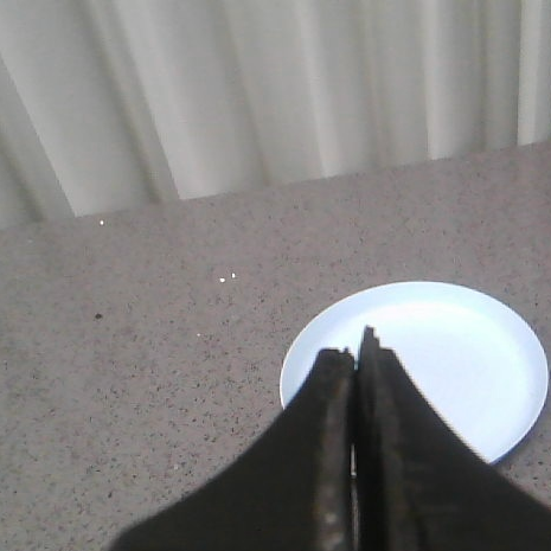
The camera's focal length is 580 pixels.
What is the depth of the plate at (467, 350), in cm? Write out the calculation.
Actual size ≈ 18.5 cm
Edge pixels: (304, 327), (545, 393)
Apparent size = √((545 - 304)² + (393 - 327)²) = 250 px
Depth = focal length × actual size / apparent size = 580 × 18.5 / 250 = 42.9 cm
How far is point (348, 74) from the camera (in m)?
0.655
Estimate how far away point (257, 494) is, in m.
0.065
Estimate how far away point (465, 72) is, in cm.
66.4
